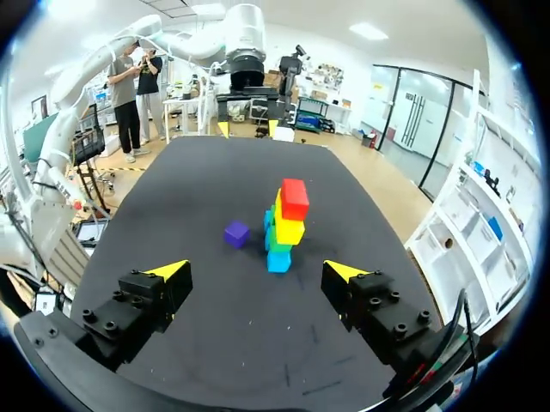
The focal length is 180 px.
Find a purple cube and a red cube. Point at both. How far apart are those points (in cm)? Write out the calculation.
Purple cube: pixel (237, 232), depth ≈ 29.0 cm
Red cube: pixel (295, 201), depth ≈ 22.7 cm
Gap across the image ≈ 9.6 cm
Depth gap = 29.0 - 22.7 = 6.3 cm
Distance = √(gap across the image² + depth gap²) = √(9.6² + 6.3²) = 11.5 cm
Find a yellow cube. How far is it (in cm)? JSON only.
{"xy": [289, 231], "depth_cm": 23.4}
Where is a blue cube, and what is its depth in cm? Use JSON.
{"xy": [279, 261], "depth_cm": 26.1}
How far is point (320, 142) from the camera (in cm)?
338.1
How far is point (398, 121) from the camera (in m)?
3.138
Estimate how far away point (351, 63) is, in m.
3.280
